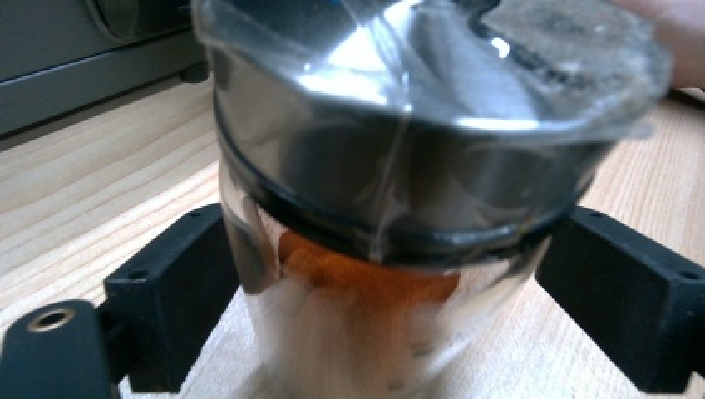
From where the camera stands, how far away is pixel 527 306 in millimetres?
128

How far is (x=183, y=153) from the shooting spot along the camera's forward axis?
16.0cm

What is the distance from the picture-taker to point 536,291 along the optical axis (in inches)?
5.12

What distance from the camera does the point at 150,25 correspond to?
6.87 inches

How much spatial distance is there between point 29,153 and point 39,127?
0.065 ft

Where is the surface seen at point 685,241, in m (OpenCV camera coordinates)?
(0.145, 0.018, 0.156)

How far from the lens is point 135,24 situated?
169 mm

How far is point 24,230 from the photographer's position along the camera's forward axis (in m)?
0.125

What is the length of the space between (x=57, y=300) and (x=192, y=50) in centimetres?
14.4

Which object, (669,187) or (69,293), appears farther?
(669,187)

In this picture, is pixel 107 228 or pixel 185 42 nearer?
pixel 107 228

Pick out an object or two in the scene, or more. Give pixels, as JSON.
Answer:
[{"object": "glass jar", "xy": [374, 333]}]

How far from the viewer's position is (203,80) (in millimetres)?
200

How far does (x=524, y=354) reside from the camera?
0.116 metres

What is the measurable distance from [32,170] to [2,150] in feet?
0.067

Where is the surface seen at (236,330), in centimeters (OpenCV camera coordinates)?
(-3.3, 3.7, 10.3)

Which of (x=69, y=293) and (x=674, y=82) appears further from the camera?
(x=674, y=82)
